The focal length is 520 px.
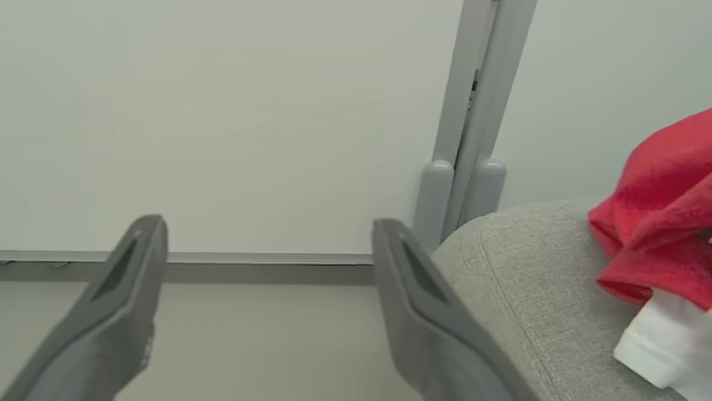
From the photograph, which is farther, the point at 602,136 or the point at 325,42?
the point at 602,136

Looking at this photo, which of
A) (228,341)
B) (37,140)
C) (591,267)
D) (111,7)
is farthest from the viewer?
(228,341)

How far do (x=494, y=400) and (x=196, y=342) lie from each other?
68.5 centimetres

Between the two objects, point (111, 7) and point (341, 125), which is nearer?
point (111, 7)

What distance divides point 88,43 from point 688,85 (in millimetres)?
721

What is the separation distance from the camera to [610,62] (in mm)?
670

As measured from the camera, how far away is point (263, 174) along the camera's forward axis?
2.233 ft

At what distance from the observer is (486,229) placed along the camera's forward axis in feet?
1.438

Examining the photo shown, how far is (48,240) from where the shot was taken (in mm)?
685

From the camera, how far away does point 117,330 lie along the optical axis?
3.07 inches

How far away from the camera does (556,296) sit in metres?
0.357

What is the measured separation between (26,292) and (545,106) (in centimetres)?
78.3

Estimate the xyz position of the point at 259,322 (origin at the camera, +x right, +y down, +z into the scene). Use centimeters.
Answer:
(-13.9, 17.7, 73.7)

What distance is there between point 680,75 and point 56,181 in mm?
796

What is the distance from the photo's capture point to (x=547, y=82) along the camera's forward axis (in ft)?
2.208

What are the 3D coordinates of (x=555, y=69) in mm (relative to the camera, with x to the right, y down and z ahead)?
(231, -156, 665)

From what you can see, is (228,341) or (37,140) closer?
(37,140)

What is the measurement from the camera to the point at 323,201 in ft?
2.351

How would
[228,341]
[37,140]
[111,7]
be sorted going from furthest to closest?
[228,341] > [37,140] > [111,7]

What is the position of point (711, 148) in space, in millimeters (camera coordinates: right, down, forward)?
(168, -25, 282)

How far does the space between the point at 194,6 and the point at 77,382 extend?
22.09 inches

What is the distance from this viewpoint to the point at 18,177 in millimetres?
626

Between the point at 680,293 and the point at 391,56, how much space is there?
41.4 centimetres
